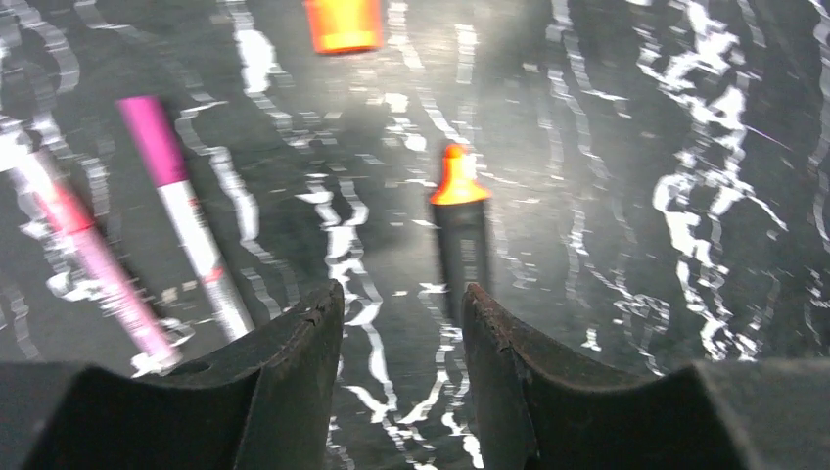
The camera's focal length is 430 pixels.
Along the tool's pointing axis, how far past the tip is the black marker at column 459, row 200?
=> 0.067 metres in the pointing direction.
Approach-axis distance from fingertips to the purple pen cap, please.
=> Around 0.080 metres forward.
Operator question: is the purple pen cap to the gripper's left in this view?
=> Yes.
What's the horizontal offset of the black marker from the tool tip in this view?
=> It's 0.028 metres right.
